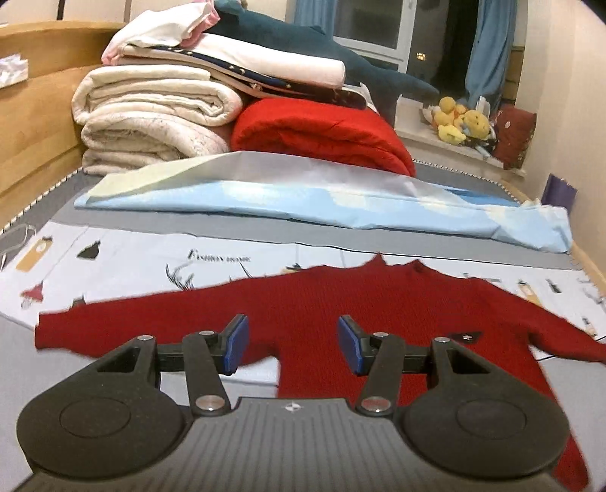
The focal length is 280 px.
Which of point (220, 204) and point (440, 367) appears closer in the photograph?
point (440, 367)

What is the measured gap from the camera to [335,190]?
782 mm

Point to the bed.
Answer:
(38, 378)

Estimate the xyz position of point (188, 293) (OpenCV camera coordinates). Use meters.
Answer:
(-0.172, 0.065, 0.433)

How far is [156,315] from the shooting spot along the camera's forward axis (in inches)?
15.34

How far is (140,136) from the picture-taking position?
2.318ft

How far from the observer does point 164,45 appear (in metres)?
0.616

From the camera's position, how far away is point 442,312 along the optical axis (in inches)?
17.96

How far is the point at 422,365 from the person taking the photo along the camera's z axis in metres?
0.089

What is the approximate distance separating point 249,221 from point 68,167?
2.478 ft

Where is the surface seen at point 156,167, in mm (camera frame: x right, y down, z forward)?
(-379, -234, 682)

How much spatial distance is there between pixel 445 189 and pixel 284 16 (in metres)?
1.027

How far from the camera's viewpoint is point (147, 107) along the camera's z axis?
2.220 feet

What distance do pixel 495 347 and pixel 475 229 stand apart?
44.8 centimetres

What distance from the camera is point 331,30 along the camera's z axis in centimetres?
138.9

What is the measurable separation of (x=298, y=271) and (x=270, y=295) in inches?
3.07

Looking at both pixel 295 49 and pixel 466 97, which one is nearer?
pixel 295 49
